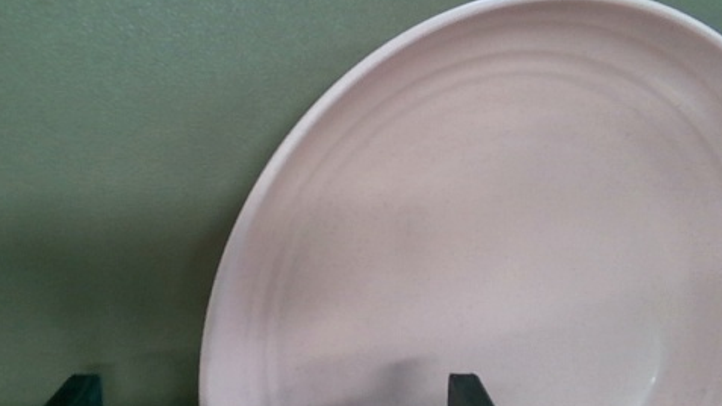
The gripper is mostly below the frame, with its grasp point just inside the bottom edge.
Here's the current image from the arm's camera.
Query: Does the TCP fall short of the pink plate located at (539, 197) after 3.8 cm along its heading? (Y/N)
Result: N
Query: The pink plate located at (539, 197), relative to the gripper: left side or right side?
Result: right
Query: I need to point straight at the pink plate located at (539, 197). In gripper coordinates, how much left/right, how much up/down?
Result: right 7.9 cm, up 5.1 cm
